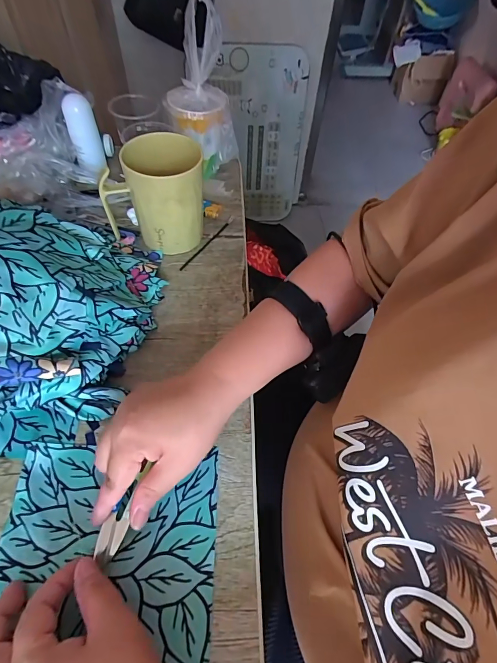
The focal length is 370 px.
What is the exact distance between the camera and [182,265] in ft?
1.42

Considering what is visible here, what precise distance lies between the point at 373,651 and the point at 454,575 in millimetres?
56

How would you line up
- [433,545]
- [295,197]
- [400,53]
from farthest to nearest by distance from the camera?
[400,53]
[295,197]
[433,545]

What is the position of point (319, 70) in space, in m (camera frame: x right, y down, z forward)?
(0.238, -0.871, 1.227)

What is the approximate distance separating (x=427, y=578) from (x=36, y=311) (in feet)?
1.03

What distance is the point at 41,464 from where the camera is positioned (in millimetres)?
297

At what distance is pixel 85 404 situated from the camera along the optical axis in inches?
12.37

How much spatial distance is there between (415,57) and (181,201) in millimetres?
2556

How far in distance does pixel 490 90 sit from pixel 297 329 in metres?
2.18

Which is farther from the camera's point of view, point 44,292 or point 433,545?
point 44,292

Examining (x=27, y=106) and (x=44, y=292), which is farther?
(x=27, y=106)

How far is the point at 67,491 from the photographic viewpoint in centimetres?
28.8

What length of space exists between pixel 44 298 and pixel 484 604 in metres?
0.34

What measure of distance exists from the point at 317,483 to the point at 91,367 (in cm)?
20.9

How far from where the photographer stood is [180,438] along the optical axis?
10.16 inches

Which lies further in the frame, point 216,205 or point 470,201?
point 216,205

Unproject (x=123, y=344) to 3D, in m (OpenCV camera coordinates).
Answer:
(-0.118, 0.013, 0.348)

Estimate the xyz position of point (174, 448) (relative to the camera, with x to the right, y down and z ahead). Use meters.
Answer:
(-0.052, 0.083, 0.260)

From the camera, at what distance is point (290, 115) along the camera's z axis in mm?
1300

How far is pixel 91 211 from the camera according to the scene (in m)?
0.46

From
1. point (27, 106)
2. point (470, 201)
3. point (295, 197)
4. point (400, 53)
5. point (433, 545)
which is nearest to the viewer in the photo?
point (433, 545)

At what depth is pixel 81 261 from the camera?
34.6 cm

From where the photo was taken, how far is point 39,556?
26.3 cm
